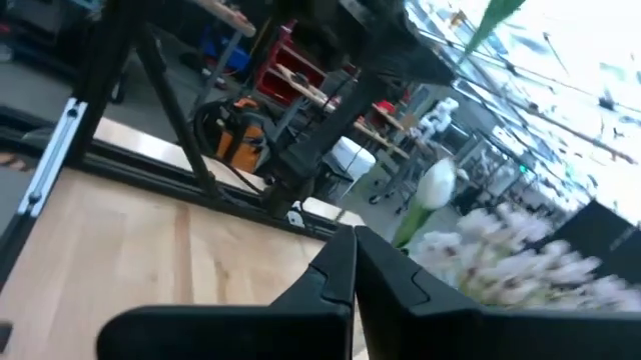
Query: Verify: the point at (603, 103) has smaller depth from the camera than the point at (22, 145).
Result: Nope.
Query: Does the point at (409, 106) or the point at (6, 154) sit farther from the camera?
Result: point at (409, 106)
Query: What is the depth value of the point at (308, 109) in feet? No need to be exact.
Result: 12
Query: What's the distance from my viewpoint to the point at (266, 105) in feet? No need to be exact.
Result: 11
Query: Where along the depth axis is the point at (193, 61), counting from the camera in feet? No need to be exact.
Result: 9
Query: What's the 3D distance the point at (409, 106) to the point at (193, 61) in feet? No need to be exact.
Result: 10
